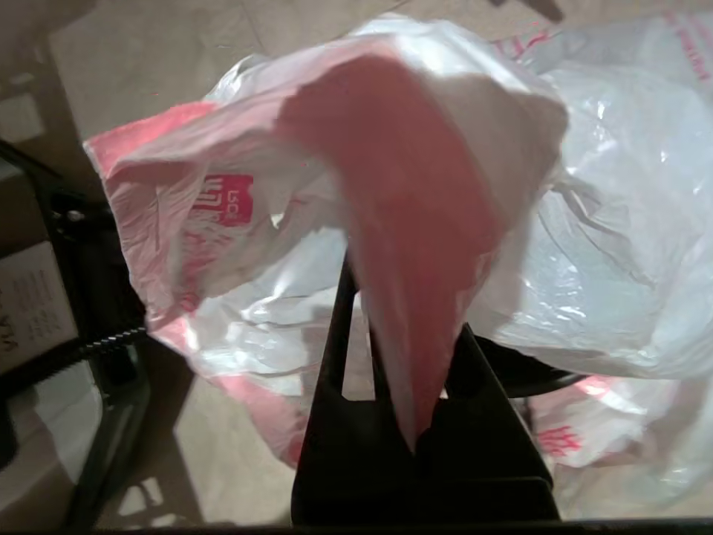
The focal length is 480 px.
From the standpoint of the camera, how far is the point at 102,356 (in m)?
0.421

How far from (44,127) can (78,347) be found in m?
0.475

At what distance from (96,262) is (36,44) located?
0.500m

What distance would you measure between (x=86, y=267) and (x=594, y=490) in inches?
22.07

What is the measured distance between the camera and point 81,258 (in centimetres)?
43.5

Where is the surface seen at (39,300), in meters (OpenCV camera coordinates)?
(-0.285, 0.030, 0.417)

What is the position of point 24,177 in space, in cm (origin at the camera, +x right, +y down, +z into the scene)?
(-31.0, -8.4, 43.3)

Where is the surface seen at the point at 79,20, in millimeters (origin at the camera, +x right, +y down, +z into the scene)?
(-422, -375, 704)

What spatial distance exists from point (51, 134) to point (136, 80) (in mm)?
161

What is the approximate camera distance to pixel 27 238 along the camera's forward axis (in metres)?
0.425

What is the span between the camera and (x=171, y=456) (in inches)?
26.32

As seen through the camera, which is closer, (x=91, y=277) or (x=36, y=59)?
(x=91, y=277)

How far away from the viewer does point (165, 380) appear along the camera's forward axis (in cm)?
67.5

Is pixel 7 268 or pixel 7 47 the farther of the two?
pixel 7 47

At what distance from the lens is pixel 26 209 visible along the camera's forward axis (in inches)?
16.87

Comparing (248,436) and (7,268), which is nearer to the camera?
(7,268)

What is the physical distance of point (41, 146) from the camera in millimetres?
716

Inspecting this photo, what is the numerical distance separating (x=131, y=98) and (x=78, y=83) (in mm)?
94

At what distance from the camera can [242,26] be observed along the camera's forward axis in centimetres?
66.5

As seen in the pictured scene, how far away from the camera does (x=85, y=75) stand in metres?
0.703

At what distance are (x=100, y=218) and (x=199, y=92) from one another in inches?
11.61
